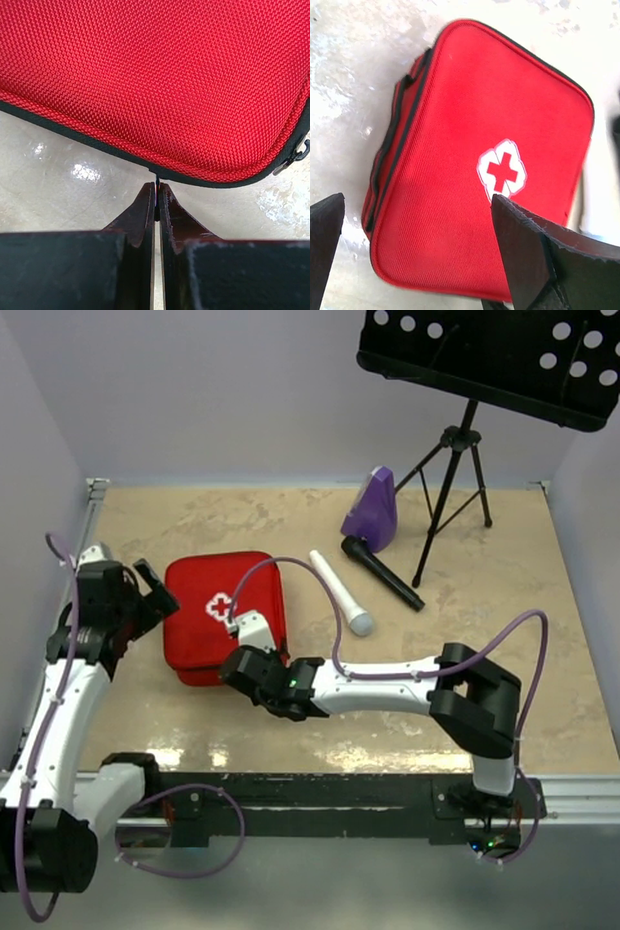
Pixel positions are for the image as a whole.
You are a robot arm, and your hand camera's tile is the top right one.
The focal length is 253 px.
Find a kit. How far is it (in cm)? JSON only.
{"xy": [479, 161], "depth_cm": 23.9}
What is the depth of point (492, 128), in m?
0.24
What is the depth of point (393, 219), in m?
0.21
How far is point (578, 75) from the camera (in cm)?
41.9
